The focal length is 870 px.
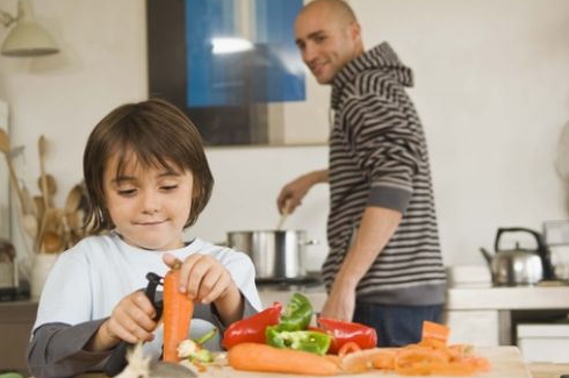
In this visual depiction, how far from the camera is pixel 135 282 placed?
4.20ft

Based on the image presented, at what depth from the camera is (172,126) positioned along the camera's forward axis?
127 cm

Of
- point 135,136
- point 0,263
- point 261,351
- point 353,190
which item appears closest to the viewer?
point 261,351

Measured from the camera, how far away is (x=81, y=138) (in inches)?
116

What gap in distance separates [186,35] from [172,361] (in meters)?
2.00

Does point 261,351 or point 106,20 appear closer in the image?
point 261,351

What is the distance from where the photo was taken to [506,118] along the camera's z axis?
269cm

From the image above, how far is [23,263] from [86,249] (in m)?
1.62

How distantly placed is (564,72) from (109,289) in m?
1.85

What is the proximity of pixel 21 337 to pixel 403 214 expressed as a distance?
106cm

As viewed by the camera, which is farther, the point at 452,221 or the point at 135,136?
the point at 452,221

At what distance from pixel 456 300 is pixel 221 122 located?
3.33ft

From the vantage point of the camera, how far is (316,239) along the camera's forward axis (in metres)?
2.77

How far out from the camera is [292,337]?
3.30 ft

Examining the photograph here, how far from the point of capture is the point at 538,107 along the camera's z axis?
8.78 ft

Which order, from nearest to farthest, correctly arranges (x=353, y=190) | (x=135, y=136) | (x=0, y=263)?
(x=135, y=136) → (x=353, y=190) → (x=0, y=263)

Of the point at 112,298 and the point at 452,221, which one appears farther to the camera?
the point at 452,221

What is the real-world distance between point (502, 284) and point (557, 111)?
652 millimetres

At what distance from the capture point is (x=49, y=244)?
2673 mm

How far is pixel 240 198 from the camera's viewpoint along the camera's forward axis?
2.84 m

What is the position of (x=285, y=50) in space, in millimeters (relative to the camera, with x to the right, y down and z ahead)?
(2, -444, 2804)

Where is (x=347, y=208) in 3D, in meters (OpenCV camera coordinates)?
(0.15, 0.05, 2.04)

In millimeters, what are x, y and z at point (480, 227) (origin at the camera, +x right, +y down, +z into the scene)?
(609, 119, 2697)
